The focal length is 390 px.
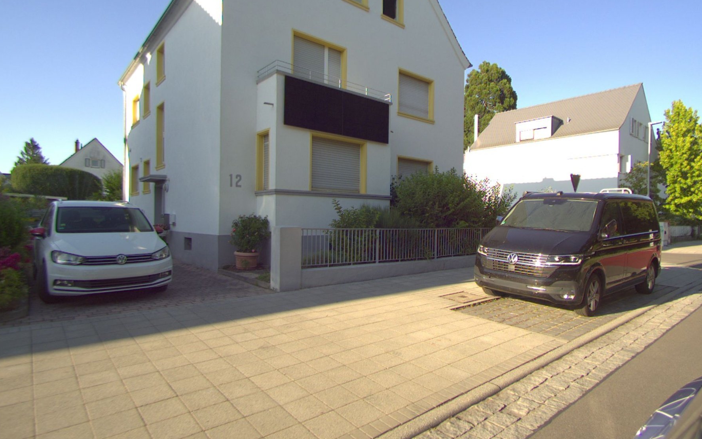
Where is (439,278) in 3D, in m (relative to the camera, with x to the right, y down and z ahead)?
(2.00, 1.27, 8.86)

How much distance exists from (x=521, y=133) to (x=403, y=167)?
23.6 m

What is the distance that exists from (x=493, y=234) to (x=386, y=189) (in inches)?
201

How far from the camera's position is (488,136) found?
3675cm

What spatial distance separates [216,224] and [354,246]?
3505mm

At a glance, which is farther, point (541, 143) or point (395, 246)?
point (541, 143)

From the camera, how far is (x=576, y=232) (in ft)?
20.3

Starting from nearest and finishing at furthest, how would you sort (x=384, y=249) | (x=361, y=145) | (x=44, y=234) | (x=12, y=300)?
(x=12, y=300) < (x=44, y=234) < (x=384, y=249) < (x=361, y=145)

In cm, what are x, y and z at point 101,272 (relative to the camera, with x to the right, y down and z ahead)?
(-376, 77, 594)

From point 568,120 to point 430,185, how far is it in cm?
2667

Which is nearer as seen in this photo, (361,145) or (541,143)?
(361,145)

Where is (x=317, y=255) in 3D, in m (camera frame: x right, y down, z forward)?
(-0.71, 0.75, 8.36)

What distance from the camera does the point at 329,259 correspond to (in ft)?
27.3

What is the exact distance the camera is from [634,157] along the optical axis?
29.0 metres

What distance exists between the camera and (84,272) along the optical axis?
582cm

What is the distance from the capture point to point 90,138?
5488 cm

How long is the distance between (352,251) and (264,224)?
2.35 meters

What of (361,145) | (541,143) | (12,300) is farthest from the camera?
(541,143)

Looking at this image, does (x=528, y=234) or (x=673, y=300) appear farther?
(x=673, y=300)

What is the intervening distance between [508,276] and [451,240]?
170 inches

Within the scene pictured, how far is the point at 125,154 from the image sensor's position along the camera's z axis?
1834cm

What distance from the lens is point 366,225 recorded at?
913 centimetres

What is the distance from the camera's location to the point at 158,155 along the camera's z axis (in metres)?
14.1
